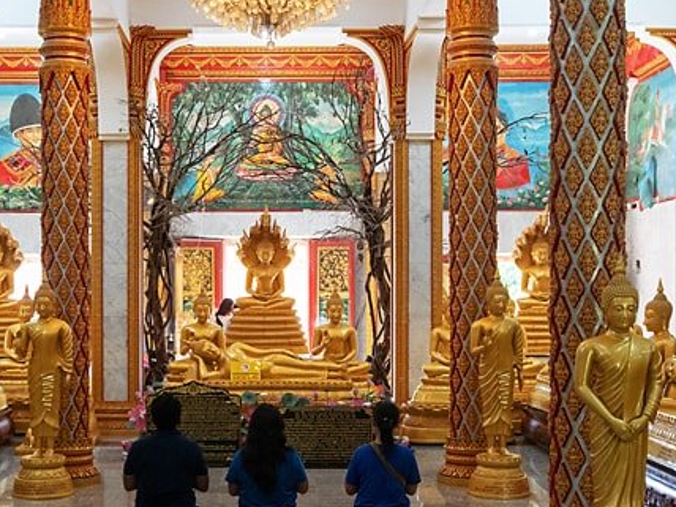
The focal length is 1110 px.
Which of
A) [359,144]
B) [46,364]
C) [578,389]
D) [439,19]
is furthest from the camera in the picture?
[359,144]

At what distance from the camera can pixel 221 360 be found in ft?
39.6

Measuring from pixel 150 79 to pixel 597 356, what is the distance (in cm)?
968

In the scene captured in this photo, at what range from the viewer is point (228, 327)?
1340 cm

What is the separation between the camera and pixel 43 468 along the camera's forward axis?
915 centimetres

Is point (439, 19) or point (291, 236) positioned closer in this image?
point (439, 19)

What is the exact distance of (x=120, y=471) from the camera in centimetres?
1076

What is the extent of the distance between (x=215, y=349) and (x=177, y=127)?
4.19 m

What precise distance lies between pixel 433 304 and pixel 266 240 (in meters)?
2.23

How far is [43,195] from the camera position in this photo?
963cm

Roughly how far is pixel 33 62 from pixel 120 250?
605cm

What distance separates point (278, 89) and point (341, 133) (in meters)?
1.24

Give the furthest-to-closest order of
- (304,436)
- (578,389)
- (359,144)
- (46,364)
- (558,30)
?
1. (359,144)
2. (304,436)
3. (46,364)
4. (558,30)
5. (578,389)

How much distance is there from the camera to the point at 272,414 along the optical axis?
6.84 metres

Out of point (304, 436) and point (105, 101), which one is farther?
point (105, 101)

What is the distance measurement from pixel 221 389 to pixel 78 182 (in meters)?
2.87

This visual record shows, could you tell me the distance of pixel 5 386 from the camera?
509 inches

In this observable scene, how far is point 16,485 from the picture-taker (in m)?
9.12

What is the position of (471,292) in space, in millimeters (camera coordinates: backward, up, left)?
(-9849, -350, -1166)

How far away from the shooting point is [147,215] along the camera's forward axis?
15165 millimetres

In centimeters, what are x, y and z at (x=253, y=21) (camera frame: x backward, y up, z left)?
(-991, 204, 75)

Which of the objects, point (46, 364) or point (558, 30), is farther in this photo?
point (46, 364)

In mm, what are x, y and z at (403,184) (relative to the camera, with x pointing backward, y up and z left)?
(-14058, 862, -811)
